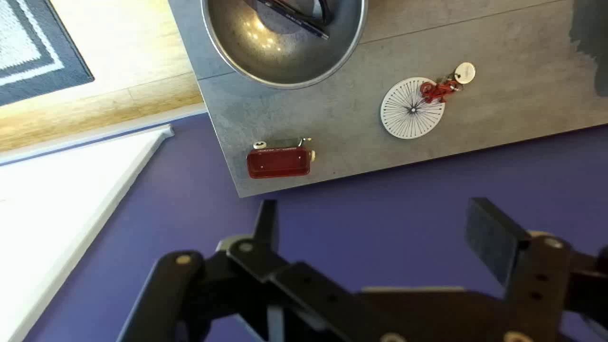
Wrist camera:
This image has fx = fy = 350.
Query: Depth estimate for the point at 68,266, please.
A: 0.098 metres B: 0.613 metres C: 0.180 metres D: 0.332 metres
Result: B
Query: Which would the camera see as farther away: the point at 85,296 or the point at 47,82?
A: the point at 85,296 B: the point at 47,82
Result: B
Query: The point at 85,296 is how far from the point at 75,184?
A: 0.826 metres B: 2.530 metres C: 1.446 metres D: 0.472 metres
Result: D
